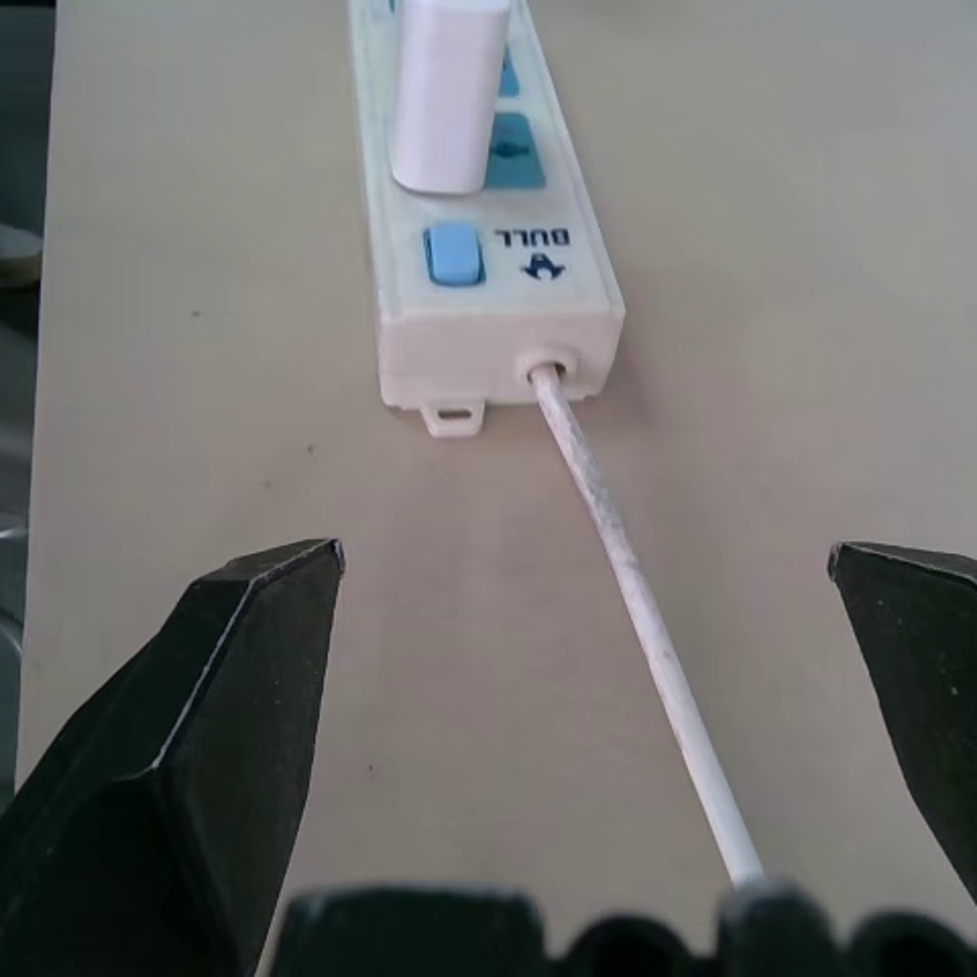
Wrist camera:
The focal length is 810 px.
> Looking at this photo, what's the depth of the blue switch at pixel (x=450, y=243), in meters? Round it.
0.18 metres
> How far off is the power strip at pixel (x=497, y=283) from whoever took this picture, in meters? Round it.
0.18 metres
